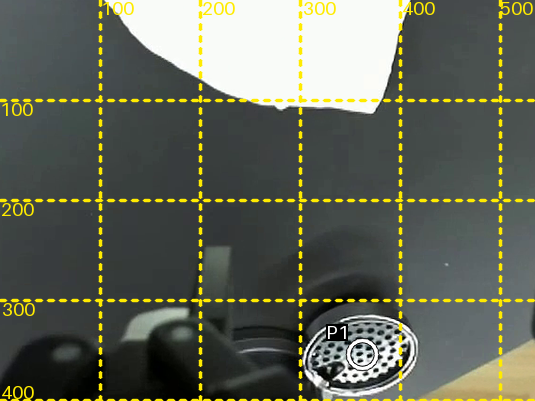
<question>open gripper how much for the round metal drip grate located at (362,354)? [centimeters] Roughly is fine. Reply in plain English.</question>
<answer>9 centimetres or so.</answer>
